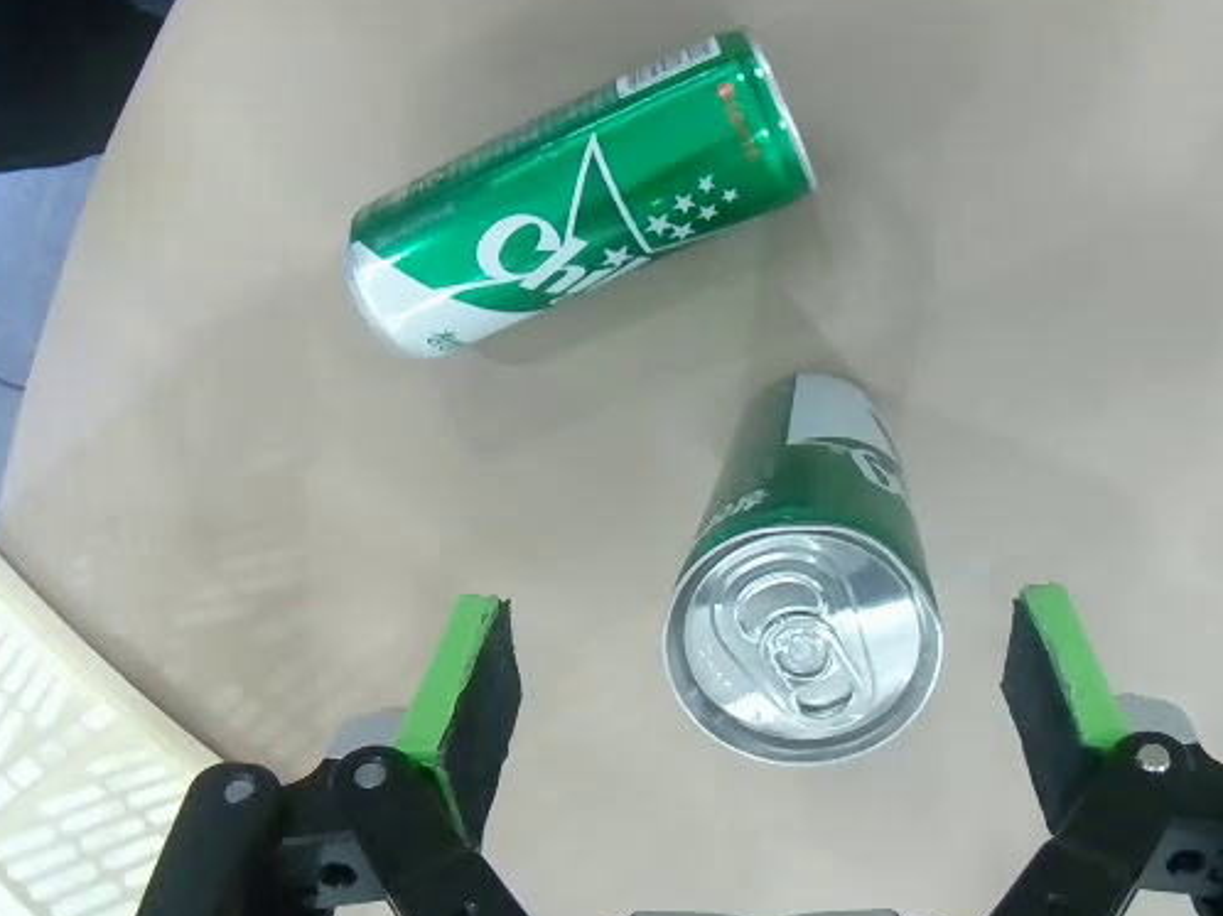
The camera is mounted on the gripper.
**Question:** From this vantage point, how far off is the can seen at 679,151?
A. 0.346 m
B. 0.149 m
C. 0.098 m
D. 0.227 m
**Answer:** D. 0.227 m

**Question:** Tell me if the can seen at 679,151 would slide into a 0.03 m opening without touching the sides.
A. No
B. Yes
**Answer:** A. No

